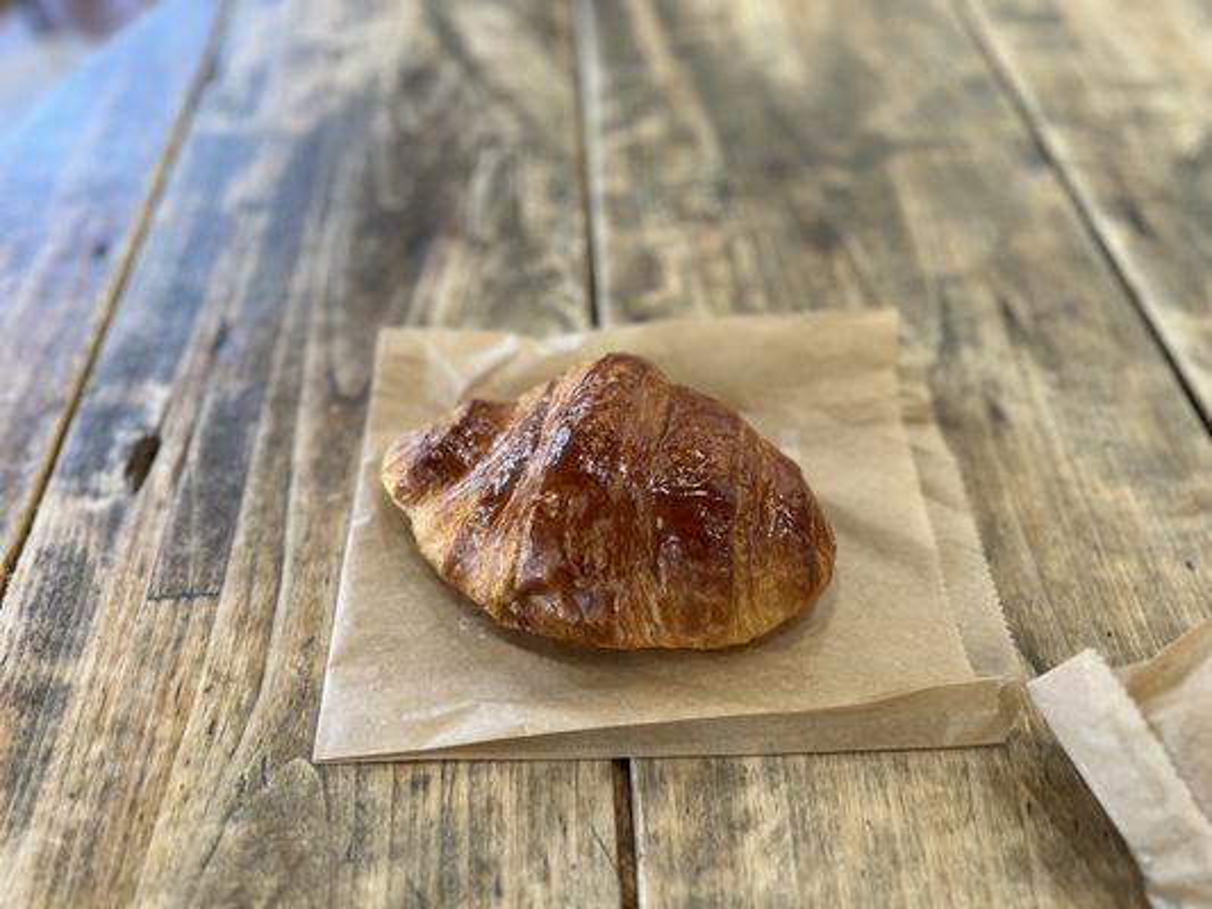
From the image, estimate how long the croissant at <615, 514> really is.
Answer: roughly 14.0 cm
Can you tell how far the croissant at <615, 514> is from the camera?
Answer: roughly 51.9 cm
